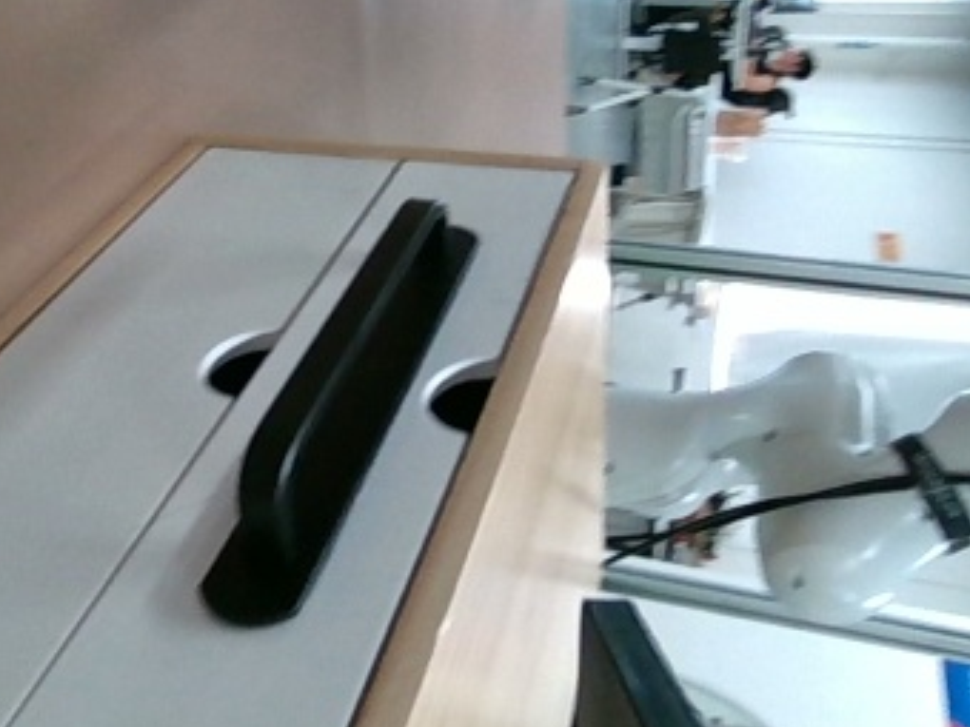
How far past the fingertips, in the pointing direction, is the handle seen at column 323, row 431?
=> Around 16.0 cm forward.
